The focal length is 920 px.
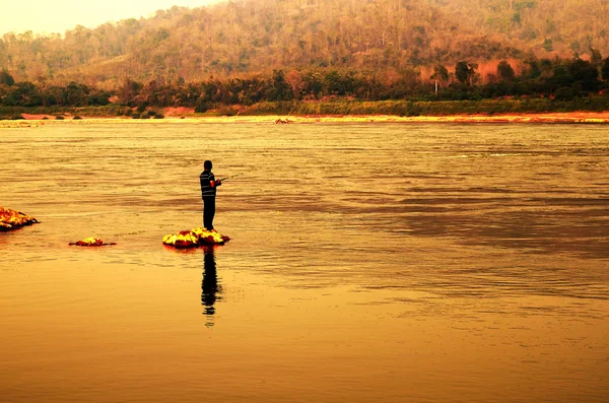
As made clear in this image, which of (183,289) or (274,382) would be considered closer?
(274,382)

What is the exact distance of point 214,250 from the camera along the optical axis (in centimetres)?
2020

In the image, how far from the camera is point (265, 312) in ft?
45.3

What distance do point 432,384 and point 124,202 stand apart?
22.4 m

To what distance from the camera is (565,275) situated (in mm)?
16812

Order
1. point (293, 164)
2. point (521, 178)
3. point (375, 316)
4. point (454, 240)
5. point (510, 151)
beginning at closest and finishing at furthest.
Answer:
point (375, 316) → point (454, 240) → point (521, 178) → point (293, 164) → point (510, 151)

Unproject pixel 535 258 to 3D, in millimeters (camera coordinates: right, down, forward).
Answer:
(4710, 1159, 18734)

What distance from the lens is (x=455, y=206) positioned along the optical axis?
1145 inches

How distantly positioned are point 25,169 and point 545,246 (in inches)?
1374

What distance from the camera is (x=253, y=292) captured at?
1527cm

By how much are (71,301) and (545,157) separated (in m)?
43.2

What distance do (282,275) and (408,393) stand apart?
729 centimetres

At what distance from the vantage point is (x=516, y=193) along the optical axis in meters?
33.2

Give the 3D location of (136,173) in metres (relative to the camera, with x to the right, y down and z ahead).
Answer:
(-8.36, -1.41, 45.69)

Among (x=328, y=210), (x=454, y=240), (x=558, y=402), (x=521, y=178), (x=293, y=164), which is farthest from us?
(x=293, y=164)

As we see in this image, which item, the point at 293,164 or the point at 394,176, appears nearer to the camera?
the point at 394,176

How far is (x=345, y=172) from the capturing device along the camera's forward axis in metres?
45.3

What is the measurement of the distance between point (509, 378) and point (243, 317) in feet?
14.5

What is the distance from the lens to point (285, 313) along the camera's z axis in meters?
13.7

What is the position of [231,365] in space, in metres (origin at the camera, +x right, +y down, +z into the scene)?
(-0.86, 1.94, 10.86)

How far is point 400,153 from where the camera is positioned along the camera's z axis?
60.3 m

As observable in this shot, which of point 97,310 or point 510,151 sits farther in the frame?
point 510,151

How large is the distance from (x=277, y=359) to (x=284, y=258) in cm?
787
